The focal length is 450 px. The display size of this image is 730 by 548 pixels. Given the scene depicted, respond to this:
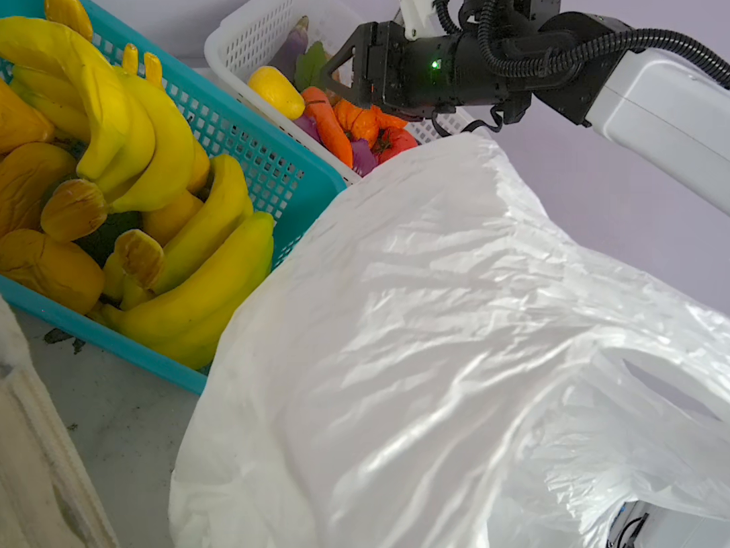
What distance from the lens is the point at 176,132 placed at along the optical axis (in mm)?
376

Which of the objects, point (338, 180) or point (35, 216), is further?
point (338, 180)

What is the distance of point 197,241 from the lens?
1.236ft

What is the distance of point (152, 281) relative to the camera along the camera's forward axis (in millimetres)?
332

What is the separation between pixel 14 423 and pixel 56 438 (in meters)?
0.01

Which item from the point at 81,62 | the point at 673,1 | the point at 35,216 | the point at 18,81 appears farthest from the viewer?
the point at 673,1

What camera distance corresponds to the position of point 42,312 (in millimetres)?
283

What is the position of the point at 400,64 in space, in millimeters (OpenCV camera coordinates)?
(33, -178, 433)

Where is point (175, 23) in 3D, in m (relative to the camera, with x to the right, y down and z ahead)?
(-0.231, -0.283, 0.575)

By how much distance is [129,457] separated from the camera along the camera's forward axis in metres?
0.36

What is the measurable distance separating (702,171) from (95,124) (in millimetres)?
412

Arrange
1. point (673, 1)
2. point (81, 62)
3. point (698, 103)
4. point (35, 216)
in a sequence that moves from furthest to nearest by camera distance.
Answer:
point (673, 1) > point (35, 216) > point (81, 62) > point (698, 103)

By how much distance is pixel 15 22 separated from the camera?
34.4 cm

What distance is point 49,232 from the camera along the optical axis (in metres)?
0.32

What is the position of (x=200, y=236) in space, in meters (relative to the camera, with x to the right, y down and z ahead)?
(-0.137, -0.028, 0.379)

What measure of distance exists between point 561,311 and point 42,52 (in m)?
0.40

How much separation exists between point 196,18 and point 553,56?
0.45 meters

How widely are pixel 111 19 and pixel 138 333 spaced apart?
0.897 ft

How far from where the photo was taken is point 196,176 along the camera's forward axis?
0.42 m

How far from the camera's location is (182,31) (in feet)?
1.93

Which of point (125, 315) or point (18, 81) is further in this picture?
point (18, 81)

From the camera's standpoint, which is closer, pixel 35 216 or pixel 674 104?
pixel 674 104

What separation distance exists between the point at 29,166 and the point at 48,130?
4.4 cm
